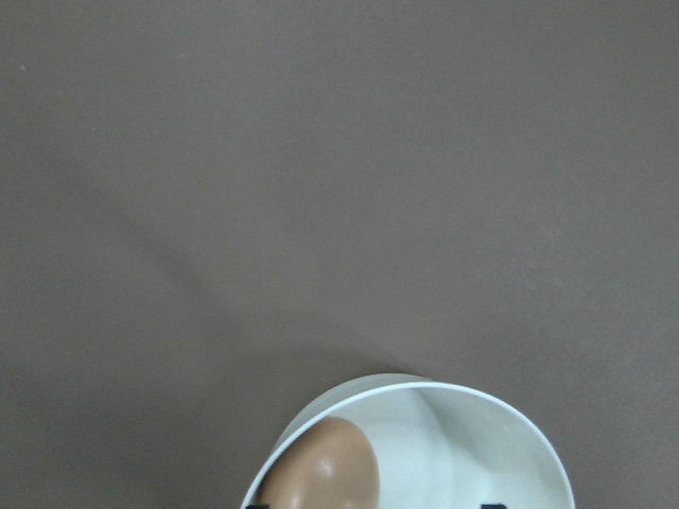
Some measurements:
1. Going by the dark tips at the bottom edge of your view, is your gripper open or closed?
It looks open.
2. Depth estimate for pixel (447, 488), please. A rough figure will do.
Roughly 21 centimeters.
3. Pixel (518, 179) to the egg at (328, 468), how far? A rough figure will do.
Roughly 14 centimeters.
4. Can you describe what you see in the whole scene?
A white bowl sits on a plain grey-brown surface, partly cut off by the bottom edge of the view. Inside it, on the left, is a smooth, brown, egg-shaped object. The rest of the surface is empty.
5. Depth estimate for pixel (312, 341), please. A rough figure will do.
Roughly 20 centimeters.
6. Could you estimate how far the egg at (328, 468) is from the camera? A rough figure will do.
Roughly 17 centimeters.
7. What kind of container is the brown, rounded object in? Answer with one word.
Bowl
